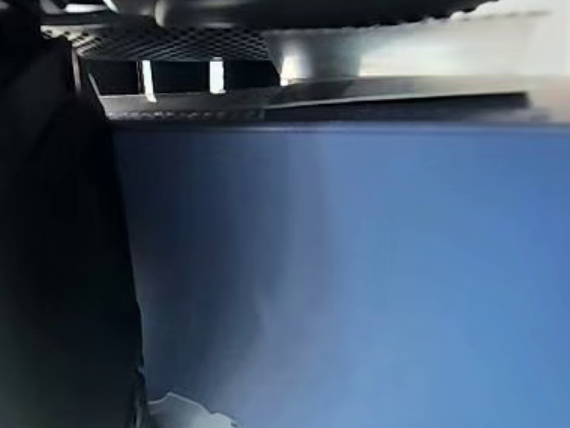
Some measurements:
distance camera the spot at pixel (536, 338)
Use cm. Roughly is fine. 8 cm.
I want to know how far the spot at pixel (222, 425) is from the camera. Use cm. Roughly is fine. 10 cm.
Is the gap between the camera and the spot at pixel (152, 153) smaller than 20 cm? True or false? True.
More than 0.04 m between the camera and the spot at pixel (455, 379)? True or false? True.
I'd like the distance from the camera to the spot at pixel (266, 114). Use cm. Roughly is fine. 7 cm.
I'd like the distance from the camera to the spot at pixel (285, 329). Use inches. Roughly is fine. 3 in.
